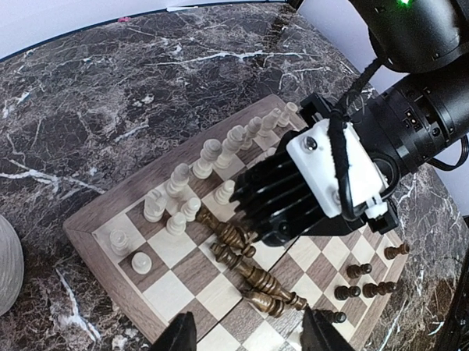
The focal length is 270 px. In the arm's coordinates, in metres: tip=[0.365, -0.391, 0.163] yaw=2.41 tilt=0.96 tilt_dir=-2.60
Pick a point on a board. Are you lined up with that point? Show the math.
Board: pixel (238, 336)
Going straight down, the gripper lands at: (185, 315)
Offset right in the image ≈ 0.040 m
Offset up in the image ≈ -0.018 m
Image right, in the arm's axes = (cos(yaw), sin(yaw)) = (cos(2.41), sin(2.41)) = (-0.744, 0.668)
Image up, in the arm's axes = (-sin(yaw), cos(yaw)) = (-0.668, -0.744)
Move = offset right · image right + offset up · image up = 0.040 · (-0.744, 0.668) + (-0.018) · (-0.668, -0.744) = (-0.018, 0.040) m
Goal = tip + move = (0.365, -0.391) + (-0.018, 0.040) = (0.347, -0.351) m
Length of the move = √((-0.018)² + 0.040²) = 0.044 m
Lined up (within 0.02 m)? 0.044 ≥ 0.02, so no
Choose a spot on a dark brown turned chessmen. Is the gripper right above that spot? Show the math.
Dark brown turned chessmen: pixel (403, 250)
Going straight down, the gripper lands at: (185, 315)
Offset right in the image ≈ 0.235 m
Offset up in the image ≈ 0.057 m
Image right, in the arm's axes = (cos(yaw), sin(yaw)) = (cos(2.41), sin(2.41)) = (-0.744, 0.668)
Image up, in the arm's axes = (-sin(yaw), cos(yaw)) = (-0.668, -0.744)
Move = offset right · image right + offset up · image up = 0.235 · (-0.744, 0.668) + 0.057 · (-0.668, -0.744) = (-0.213, 0.115) m
Goal = tip + move = (0.365, -0.391) + (-0.213, 0.115) = (0.152, -0.276) m
Length of the move = √((-0.213)² + 0.115²) = 0.242 m
Lined up (within 0.02 m)? 0.242 ≥ 0.02, so no
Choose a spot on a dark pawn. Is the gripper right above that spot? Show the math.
Dark pawn: pixel (344, 293)
Going straight down, the gripper lands at: (185, 315)
Offset right in the image ≈ 0.148 m
Offset up in the image ≈ 0.016 m
Image right, in the arm's axes = (cos(yaw), sin(yaw)) = (cos(2.41), sin(2.41)) = (-0.744, 0.668)
Image up, in the arm's axes = (-sin(yaw), cos(yaw)) = (-0.668, -0.744)
Move = offset right · image right + offset up · image up = 0.148 · (-0.744, 0.668) + 0.016 · (-0.668, -0.744) = (-0.121, 0.087) m
Goal = tip + move = (0.365, -0.391) + (-0.121, 0.087) = (0.244, -0.304) m
Length of the move = √((-0.121)² + 0.087²) = 0.149 m
Lined up (within 0.02 m)? 0.149 ≥ 0.02, so no
